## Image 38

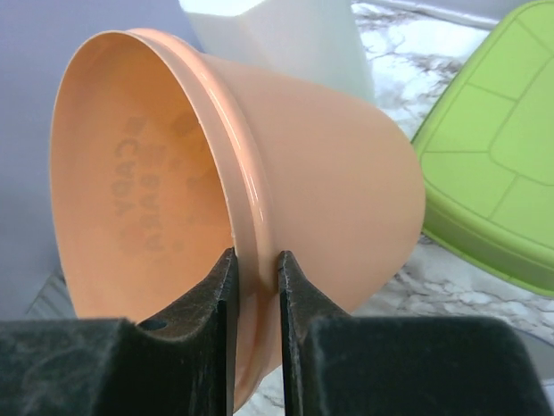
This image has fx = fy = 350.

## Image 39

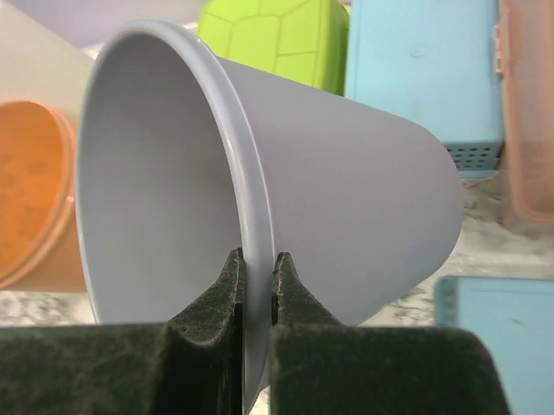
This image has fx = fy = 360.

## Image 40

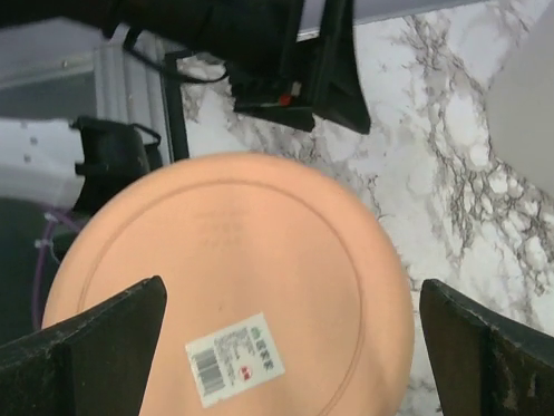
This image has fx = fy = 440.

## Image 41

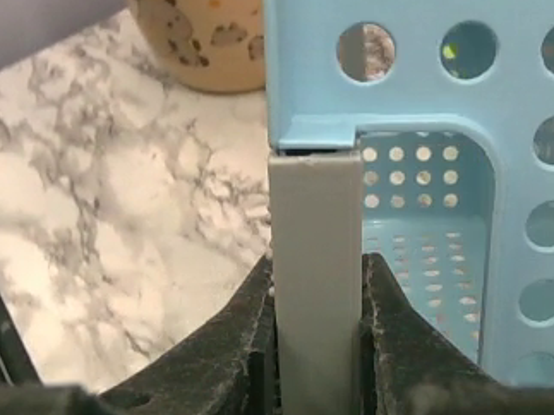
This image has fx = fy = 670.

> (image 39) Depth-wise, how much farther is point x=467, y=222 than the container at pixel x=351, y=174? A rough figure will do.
Point x=467, y=222 is 30 centimetres farther back.
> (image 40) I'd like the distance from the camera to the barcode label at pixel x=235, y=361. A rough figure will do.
That's 21 centimetres.
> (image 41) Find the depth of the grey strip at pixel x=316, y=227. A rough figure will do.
The depth is 10 centimetres.
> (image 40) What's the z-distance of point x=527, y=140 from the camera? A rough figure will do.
Depth: 47 centimetres.
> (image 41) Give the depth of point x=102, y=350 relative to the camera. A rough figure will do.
Maybe 52 centimetres.
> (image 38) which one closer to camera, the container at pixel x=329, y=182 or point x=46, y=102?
The container at pixel x=329, y=182.
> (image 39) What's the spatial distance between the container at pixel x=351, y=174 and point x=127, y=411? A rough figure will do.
Somewhere around 16 centimetres.
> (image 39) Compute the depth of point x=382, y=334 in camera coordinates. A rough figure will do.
Point x=382, y=334 sits about 3 centimetres away.
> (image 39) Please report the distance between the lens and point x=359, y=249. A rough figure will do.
It's roughly 18 centimetres from the lens.
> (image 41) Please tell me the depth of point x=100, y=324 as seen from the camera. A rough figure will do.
It's about 53 centimetres away.
